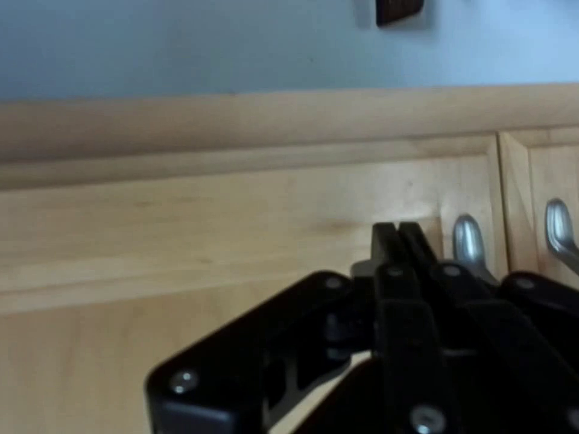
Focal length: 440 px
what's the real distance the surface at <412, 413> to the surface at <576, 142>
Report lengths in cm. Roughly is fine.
roughly 21 centimetres
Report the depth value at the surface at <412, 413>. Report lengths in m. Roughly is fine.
roughly 0.07 metres
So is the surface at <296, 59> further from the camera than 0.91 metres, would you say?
no
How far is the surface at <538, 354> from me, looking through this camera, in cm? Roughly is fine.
roughly 8 centimetres
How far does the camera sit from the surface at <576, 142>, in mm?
roughly 221 millimetres
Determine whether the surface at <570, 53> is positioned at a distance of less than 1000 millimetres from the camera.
yes
